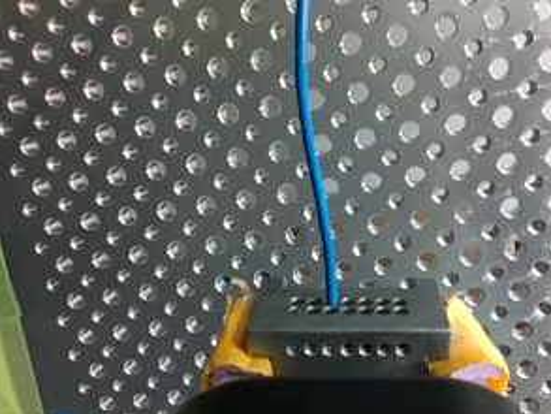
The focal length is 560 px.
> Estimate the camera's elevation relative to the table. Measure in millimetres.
255 mm.
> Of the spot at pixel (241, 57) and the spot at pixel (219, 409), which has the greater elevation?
The spot at pixel (219, 409).
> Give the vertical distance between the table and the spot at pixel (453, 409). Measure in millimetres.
185 mm.
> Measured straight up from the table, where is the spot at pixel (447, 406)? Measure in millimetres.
184 mm.
